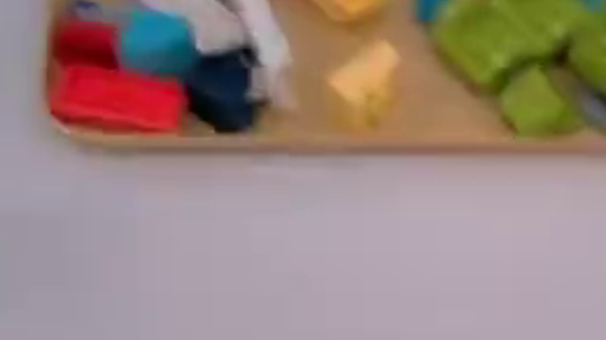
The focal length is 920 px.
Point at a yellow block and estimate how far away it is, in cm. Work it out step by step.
Pixel: (362, 82)
Edges: (355, 54), (385, 115)
Size in the image = sqrt((385 - 355)^2 + (115 - 54)^2) = 68 px
True size ≈ 3.6 cm
Distance from the camera = focal length * true size / size in the image = 920 * 3.6 / 68 = 48.7 cm
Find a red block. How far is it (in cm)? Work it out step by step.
Pixel: (89, 94)
Edges: (52, 89), (183, 113)
Size in the image = sqrt((183 - 52)^2 + (113 - 89)^2) = 133 px
True size ≈ 6.7 cm
Distance from the camera = focal length * true size / size in the image = 920 * 6.7 / 133 = 46.3 cm
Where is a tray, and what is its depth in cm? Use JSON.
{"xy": [441, 115], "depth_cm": 52.8}
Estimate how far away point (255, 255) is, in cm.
46.7
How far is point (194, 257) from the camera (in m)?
0.460
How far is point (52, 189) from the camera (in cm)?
46.5
